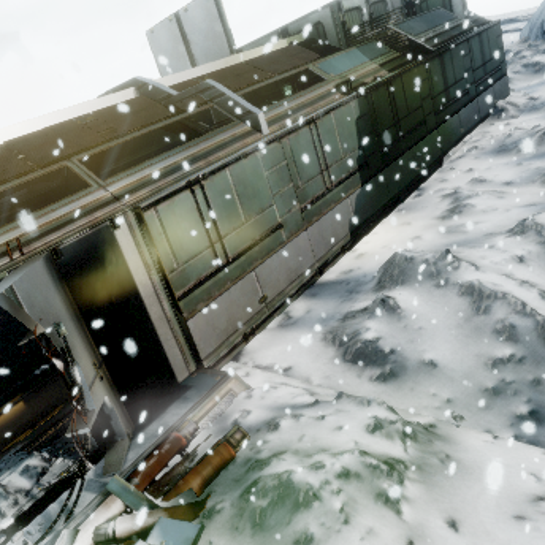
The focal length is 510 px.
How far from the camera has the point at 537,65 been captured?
24898mm

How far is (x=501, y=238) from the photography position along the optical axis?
31.4 ft

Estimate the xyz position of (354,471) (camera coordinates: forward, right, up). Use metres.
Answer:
(4.91, 0.74, -1.90)

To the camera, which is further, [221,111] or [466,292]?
[221,111]

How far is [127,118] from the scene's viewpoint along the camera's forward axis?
32.3 feet

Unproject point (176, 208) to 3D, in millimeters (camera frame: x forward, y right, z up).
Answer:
(7488, -1464, 946)

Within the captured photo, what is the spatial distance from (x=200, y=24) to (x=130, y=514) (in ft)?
54.6

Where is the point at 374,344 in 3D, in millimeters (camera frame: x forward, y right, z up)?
(7574, 1387, -1052)

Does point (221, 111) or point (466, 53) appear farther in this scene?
point (466, 53)

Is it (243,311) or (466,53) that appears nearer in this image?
(243,311)

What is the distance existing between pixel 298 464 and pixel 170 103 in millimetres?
8063

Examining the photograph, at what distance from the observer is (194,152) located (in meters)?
8.58

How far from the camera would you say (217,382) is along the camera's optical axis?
7.26 metres

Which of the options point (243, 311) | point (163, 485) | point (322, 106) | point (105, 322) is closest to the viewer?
point (163, 485)

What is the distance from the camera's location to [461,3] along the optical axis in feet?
60.4

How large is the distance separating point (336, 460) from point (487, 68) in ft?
57.2

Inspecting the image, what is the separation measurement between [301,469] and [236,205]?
4.81 metres

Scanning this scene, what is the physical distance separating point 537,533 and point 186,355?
4.78 metres

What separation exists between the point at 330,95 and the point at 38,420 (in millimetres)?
9119

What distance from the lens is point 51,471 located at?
619cm

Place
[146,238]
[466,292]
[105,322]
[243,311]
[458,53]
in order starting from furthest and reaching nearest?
1. [458,53]
2. [243,311]
3. [466,292]
4. [146,238]
5. [105,322]

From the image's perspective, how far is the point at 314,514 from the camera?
4649 mm

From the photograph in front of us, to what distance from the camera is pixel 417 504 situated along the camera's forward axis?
193 inches
